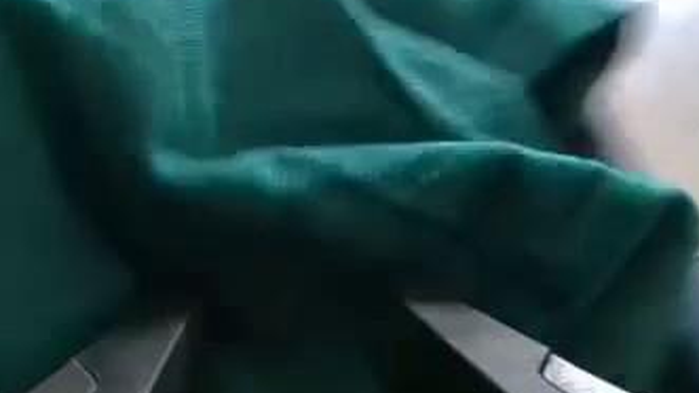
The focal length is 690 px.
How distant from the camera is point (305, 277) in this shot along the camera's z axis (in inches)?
3.94

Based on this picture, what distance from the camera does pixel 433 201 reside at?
0.10 m

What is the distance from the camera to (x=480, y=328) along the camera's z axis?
0.09 meters

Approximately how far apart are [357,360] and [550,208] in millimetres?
36

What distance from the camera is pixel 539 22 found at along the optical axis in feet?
0.43

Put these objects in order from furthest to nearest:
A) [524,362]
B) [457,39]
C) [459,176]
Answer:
[457,39]
[459,176]
[524,362]

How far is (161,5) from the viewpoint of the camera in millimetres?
97

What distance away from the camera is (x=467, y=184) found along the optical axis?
0.330 feet

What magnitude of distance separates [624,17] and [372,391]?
0.08 m

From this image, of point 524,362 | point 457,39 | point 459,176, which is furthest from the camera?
point 457,39

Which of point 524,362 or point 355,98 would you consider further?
point 355,98

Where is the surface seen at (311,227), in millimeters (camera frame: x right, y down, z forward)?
(-6, 4, 94)

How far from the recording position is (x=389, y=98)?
11.1cm

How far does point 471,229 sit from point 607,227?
20 mm

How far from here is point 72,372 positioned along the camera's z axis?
0.07m

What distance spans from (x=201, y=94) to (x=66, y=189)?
0.078 feet

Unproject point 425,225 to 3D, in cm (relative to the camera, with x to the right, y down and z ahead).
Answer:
(1.0, 0.4, 10.1)

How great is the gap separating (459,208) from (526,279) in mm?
18

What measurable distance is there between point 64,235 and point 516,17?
9.0 cm

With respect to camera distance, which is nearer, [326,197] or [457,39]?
[326,197]

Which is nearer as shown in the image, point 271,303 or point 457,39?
point 271,303

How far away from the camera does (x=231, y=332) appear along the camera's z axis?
102 millimetres

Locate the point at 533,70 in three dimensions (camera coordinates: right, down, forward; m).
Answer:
(0.031, -0.022, 0.127)
